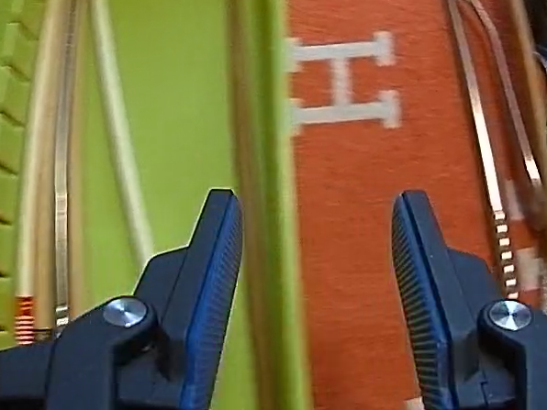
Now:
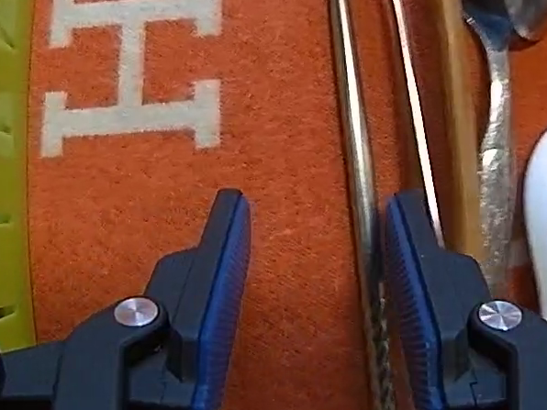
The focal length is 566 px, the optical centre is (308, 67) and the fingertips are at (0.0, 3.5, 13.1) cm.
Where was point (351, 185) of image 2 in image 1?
[479, 148]
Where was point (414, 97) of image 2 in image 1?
[511, 98]
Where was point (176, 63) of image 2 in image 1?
[369, 81]
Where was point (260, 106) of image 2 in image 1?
[421, 104]
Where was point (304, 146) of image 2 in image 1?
[449, 126]
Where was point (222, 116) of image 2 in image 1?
[400, 110]
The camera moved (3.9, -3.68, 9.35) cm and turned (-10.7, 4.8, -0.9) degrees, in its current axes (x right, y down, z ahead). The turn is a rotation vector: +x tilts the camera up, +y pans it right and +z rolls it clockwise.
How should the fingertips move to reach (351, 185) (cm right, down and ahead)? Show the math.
In image 1: (479, 148)
Lens distortion: small
Without the rotation = (479, 148) rotated by (10.7, -4.8, 0.9) degrees = (427, 43)
Parallax in y = 43 − 185 = -142 px
Pixels from centre = 43 − 67 = -24 px
Depth = (focal length × move down − pixels from centre × move ahead) ÷ parallax = (566 × (-3.68) − (-24) × 9.35) ÷ (-142) = (-2082.88 − (-224.4)) ÷ (-142) = -1858.48 ÷ (-142) = 13.1 cm
Right of the camera = (x − centre x) × depth ÷ focal length = (351 − 308) × 13.1 ÷ 566 = 1.0 cm
Down from the camera = (y − centre y) × depth ÷ focal length = (185 − 67) × 13.1 ÷ 566 = 2.7 cm
From the fingertips = (right, down, depth) − fingertips = (1.0, 2.7, 13.1) − (0.0, 3.5, 13.1) = (1.0, -0.8, 0.0) cm
Between the fingers? yes
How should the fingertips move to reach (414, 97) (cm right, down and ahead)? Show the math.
In image 1: (511, 98)
Lens distortion: small
Without the rotation = (511, 98) rotated by (10.7, -4.8, 0.9) degrees = (460, -5)
Parallax in y = -5 − 97 = -102 px
Pixels from centre = -5 − 67 = -72 px
Depth = (focal length × move down − pixels from centre × move ahead) ÷ parallax = (566 × (-3.68) − (-72) × 9.35) ÷ (-102) = (-2082.88 − (-673.2)) ÷ (-102) = -1409.68 ÷ (-102) = 13.8 cm
Right of the camera = (x − centre x) × depth ÷ focal length = (414 − 308) × 13.8 ÷ 566 = 2.6 cm
Down from the camera = (y − centre y) × depth ÷ focal length = (97 − 67) × 13.8 ÷ 566 = 0.7 cm
From the fingertips = (right, down, depth) − fingertips = (2.6, 0.7, 13.8) − (0.0, 3.5, 13.1) = (2.6, -2.8, 0.7) cm
Between the fingers? no
